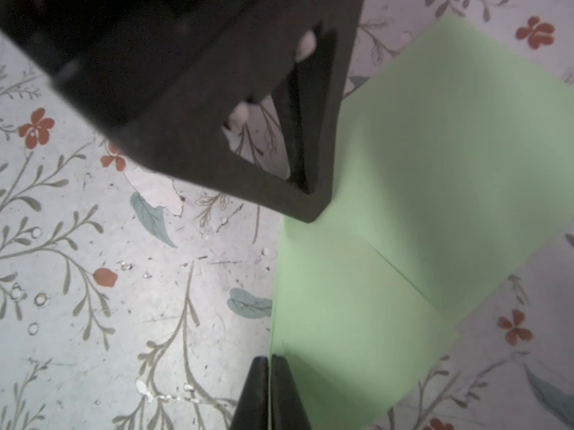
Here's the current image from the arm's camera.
- Robot, how far up or down in your own frame do you need to shift to line up with the paper at [477, 151]?
- Up: 6.3 cm.
- Forward gap along the gripper's pointing direction between gripper tips and the paper at [477, 151]?
- About 5.2 cm.
- Right or left: which way to slide the gripper toward the paper at [477, 151]?
- Right.
